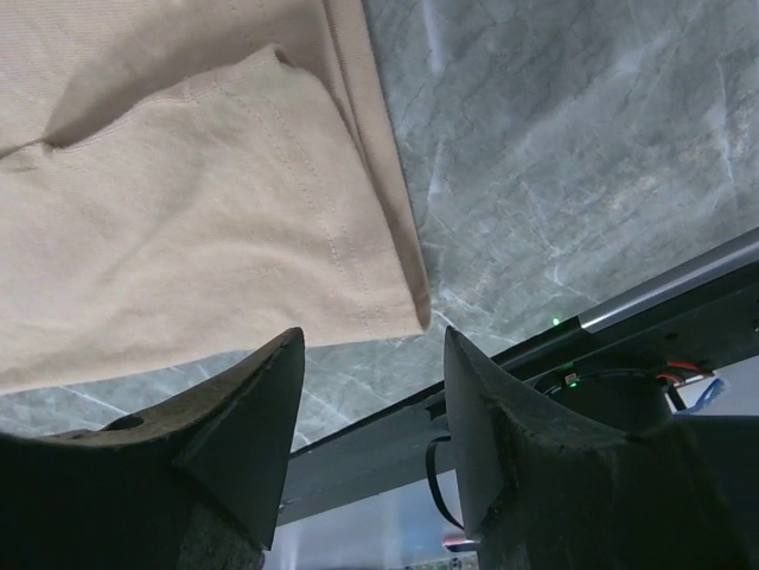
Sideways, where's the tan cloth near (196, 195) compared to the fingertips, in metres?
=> left: 0.063 m
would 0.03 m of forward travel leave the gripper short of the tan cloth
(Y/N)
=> Y
